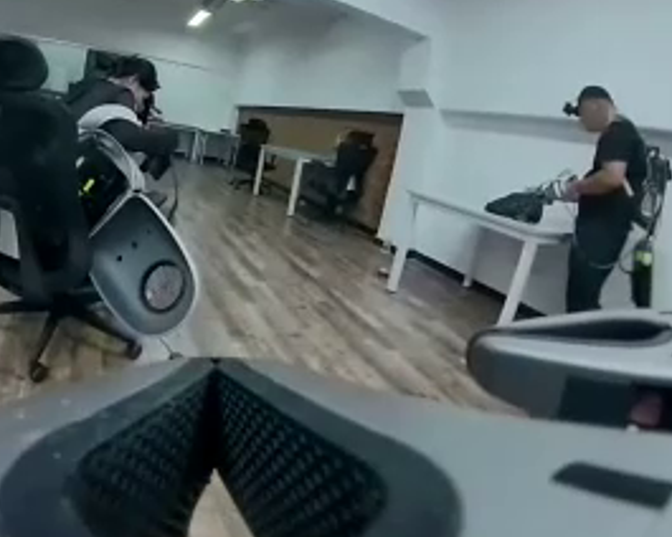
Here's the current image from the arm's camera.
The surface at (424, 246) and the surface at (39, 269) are 11.9 ft apart.
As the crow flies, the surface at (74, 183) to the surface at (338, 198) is 12.1 ft.
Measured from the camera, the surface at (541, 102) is 9.6 ft away.
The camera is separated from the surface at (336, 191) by 14.5 ft.
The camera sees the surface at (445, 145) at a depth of 12.2 ft.
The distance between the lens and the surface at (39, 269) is 3.2 ft.
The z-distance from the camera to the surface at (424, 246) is 13.5 ft.
